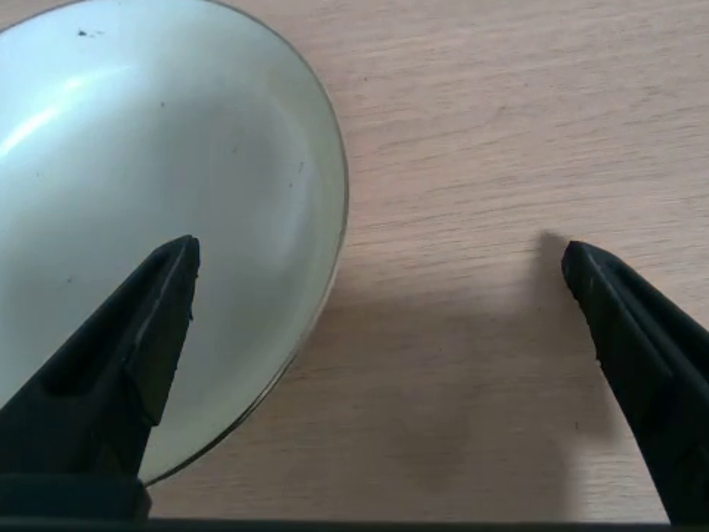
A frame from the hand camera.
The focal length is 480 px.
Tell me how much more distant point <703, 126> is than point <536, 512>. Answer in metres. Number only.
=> 0.035
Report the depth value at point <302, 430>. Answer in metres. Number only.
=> 0.128
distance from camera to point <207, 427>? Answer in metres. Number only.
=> 0.126
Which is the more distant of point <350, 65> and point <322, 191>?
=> point <350, 65>
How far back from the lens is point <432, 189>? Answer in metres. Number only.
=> 0.152
